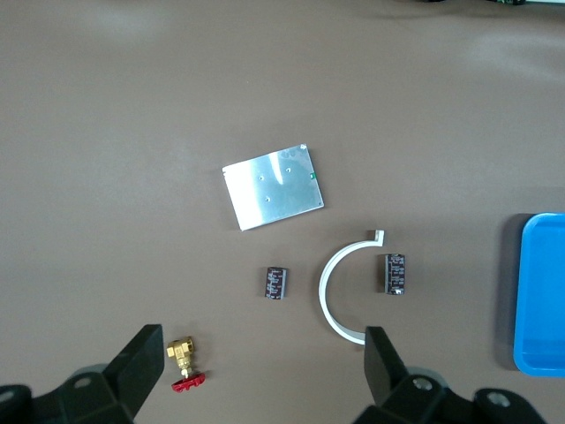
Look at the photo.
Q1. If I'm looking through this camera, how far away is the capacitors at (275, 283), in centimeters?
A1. 52.9 cm

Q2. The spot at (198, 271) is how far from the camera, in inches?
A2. 21.8 in

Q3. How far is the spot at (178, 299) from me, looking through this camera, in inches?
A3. 21.8 in

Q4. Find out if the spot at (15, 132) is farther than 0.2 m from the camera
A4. yes

